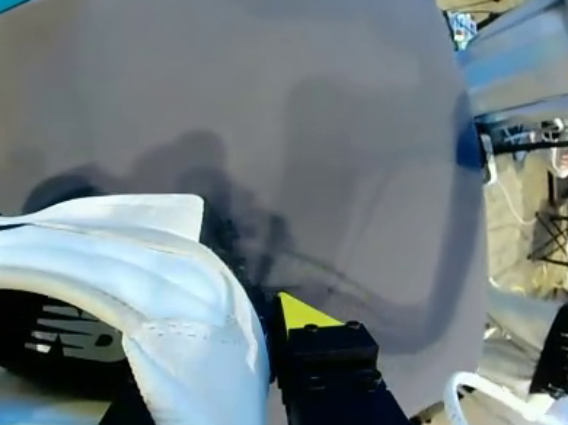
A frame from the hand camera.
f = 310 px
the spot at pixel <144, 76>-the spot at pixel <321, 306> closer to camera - The spot at pixel <144, 76>.
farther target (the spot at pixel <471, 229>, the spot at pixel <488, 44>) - The spot at pixel <488, 44>.
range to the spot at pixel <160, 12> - 36.8 cm.
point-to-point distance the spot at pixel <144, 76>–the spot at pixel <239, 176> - 20.2 cm.
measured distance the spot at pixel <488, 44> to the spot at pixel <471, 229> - 60.0 cm.
